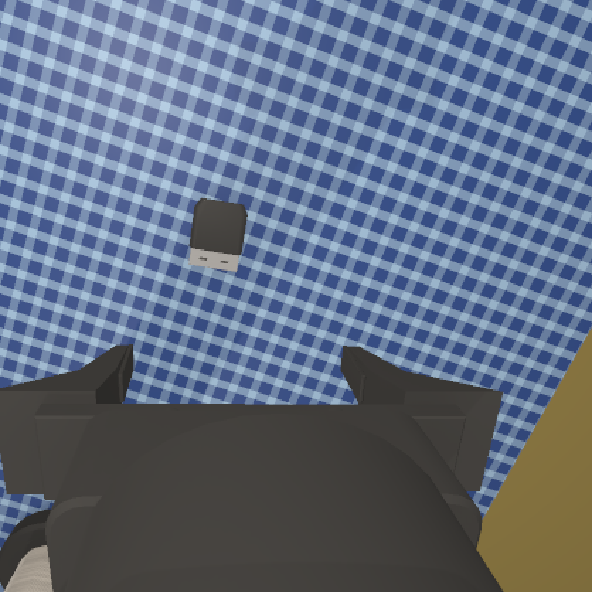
Prompt: How far must the jaws travel forward to reach the level of the plug at (217,234)?
[A] 193 millimeters
[B] 103 millimeters
[C] 55 millimeters
Response: [A]

Prompt: How far ahead of the fingertips, in the direction they point, is point (462,380)?
[A] 92 millimeters
[B] 187 millimeters
[C] 45 millimeters
[D] 22 millimeters
Response: [B]

Prompt: How much do the fingers need to go left or right to get in line with the plug at (217,234)?
Response: 3 millimeters to the left.

Prompt: vertical offset, wrist-cam image, gripper line to the plug at (217,234)
Response: 2 millimeters up.

